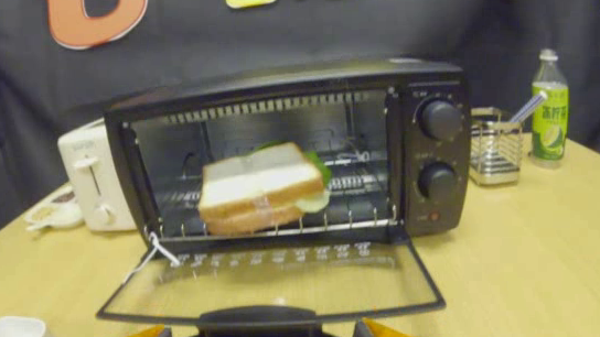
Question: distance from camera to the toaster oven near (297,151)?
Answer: That's 34.9 centimetres.

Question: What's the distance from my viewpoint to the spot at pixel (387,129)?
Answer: Depth: 31.3 centimetres.

